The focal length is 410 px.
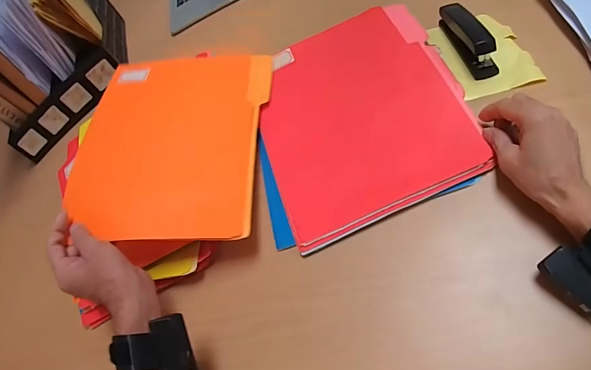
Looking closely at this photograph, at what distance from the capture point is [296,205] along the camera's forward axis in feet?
1.443

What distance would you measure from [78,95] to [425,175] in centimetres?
63.3

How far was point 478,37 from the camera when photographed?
42.4 cm

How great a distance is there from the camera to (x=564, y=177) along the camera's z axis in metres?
0.306

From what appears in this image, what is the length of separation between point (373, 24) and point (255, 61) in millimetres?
170

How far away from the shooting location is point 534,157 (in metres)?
0.319

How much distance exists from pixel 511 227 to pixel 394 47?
10.74 inches

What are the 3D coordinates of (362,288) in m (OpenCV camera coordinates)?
(0.064, 0.099, 0.383)

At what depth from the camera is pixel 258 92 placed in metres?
0.525

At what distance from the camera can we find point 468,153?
0.397 metres

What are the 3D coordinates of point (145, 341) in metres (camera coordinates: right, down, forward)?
(-0.148, 0.138, 0.349)

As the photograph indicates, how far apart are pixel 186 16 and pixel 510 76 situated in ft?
1.905

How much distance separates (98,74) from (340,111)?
1.546 ft

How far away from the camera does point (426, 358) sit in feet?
1.079

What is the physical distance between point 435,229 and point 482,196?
2.35 inches

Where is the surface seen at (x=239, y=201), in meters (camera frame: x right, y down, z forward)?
(-0.059, 0.016, 0.430)

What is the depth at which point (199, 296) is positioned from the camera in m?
0.452

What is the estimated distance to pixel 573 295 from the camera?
288mm
